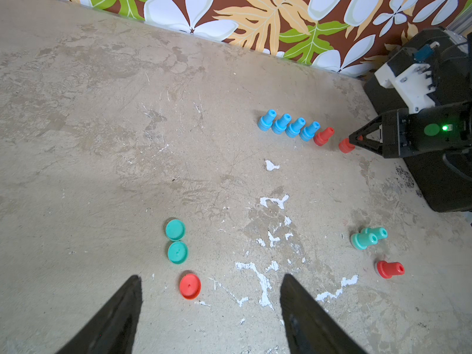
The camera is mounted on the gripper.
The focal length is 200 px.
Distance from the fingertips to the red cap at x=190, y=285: 17 centimetres.
